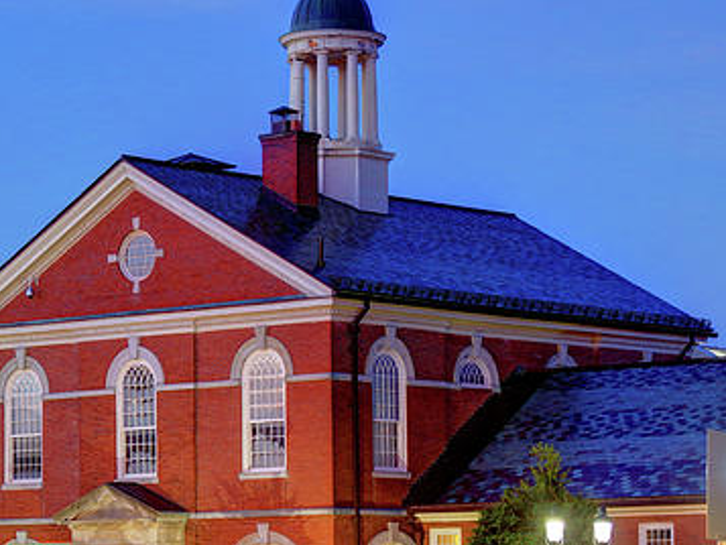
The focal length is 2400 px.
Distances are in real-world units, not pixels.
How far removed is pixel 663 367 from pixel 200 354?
1158 cm

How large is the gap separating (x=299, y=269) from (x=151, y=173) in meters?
5.51

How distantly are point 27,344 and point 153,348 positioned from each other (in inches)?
168

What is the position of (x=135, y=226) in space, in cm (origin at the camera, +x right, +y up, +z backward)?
(-580, 116, -6114)

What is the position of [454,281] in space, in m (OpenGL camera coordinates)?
(2.35, -0.24, -61.95)

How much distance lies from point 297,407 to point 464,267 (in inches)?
312

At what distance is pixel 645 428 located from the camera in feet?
187

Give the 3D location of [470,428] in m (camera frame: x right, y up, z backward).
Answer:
(2.72, -3.92, -60.64)

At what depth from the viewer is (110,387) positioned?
6148 centimetres

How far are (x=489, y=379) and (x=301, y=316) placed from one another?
21.6 feet

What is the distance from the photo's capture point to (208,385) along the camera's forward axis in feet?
196

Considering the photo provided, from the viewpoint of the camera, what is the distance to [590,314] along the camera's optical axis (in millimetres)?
65135

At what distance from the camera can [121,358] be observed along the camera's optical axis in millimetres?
61254

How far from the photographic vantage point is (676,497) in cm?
5316

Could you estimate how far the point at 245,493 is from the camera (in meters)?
58.9

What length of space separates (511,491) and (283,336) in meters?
7.99

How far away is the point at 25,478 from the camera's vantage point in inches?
2492

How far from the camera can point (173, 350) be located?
198 feet

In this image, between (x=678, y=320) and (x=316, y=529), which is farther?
(x=678, y=320)
